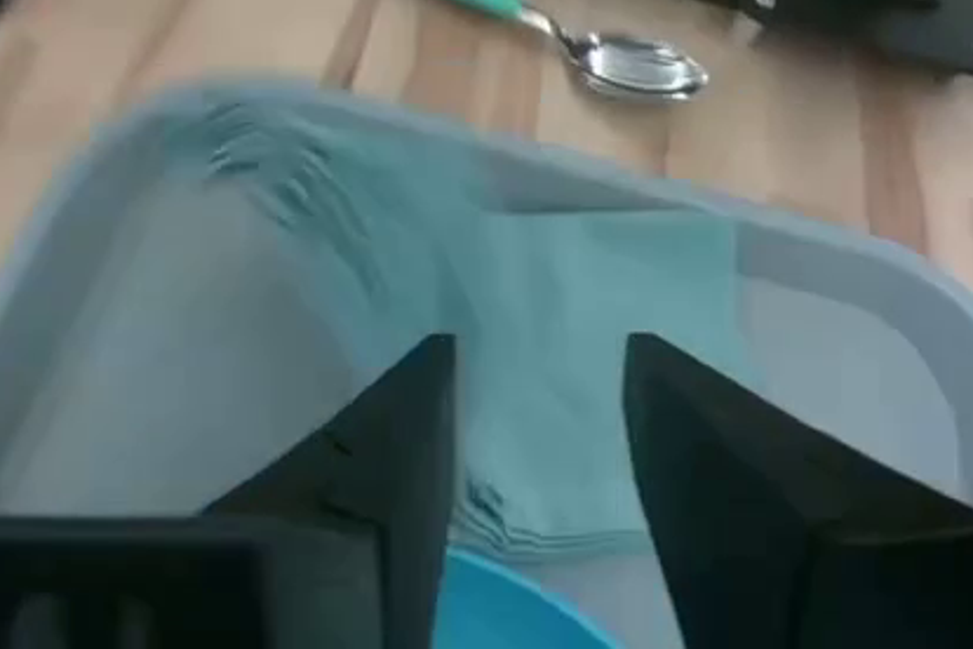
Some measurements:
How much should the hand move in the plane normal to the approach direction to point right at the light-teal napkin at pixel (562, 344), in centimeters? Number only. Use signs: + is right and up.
(2.3, -7.7)
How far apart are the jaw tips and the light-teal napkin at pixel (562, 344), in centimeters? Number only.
16.5
